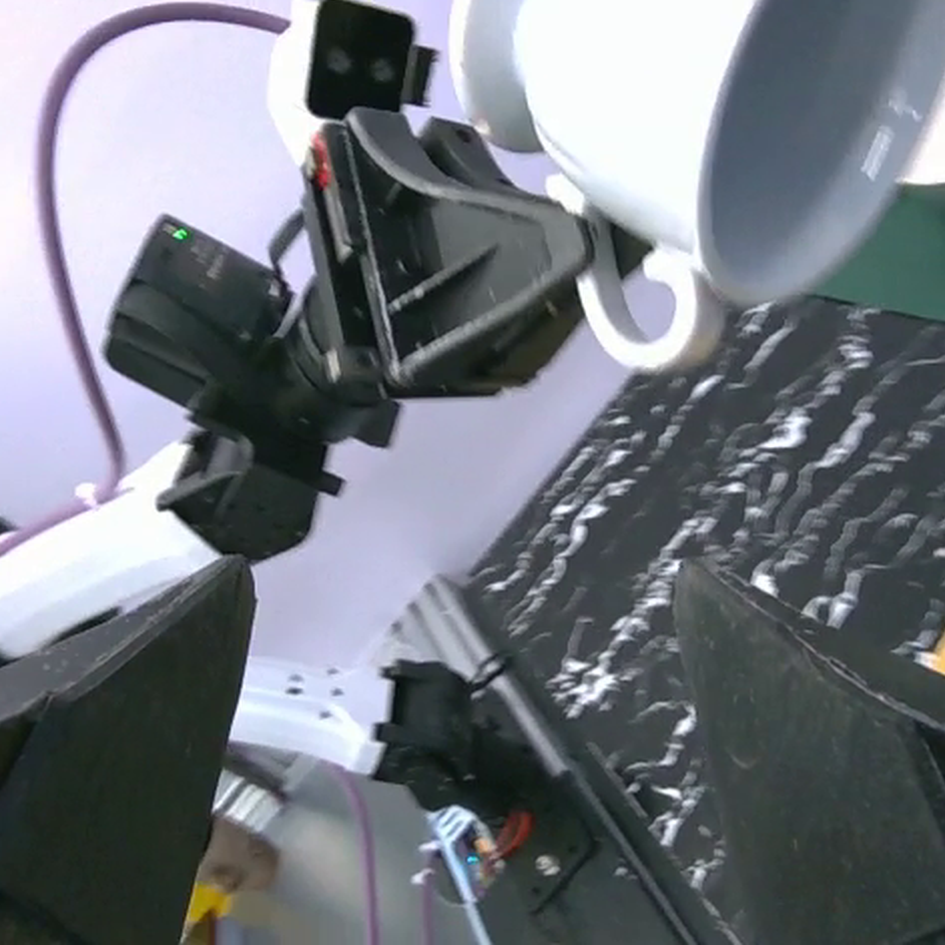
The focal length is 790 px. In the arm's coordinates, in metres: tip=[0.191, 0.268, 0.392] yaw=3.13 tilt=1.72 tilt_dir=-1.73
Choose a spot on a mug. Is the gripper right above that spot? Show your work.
Mug: pixel (737, 121)
Going straight down, the gripper lands: right of the picture
Gap right in the picture ≈ 0.085 m, after correcting for the viewing angle (in raw pixels, the point is left of the landing spot)
Gap up in the picture ≈ 0.047 m
Picture right, in the arm's axes = (cos(yaw), sin(yaw)) = (cos(3.13), sin(3.13)) = (-1.000, 0.012)
Picture up, in the arm's axes = (-sin(yaw), cos(yaw)) = (-0.012, -1.000)
Move = gap right × picture right + gap up × picture up = 0.085 × (-1.000, 0.012) + 0.047 × (-0.012, -1.000) = (-0.086, -0.046) m
New position = tip + move = (0.191, 0.268) + (-0.086, -0.046) = (0.105, 0.222) m
Distance to move = √((-0.086)² + (-0.046)²) = 0.098 m
Lined up (within 0.02 m)? 0.098 ≥ 0.02, so no
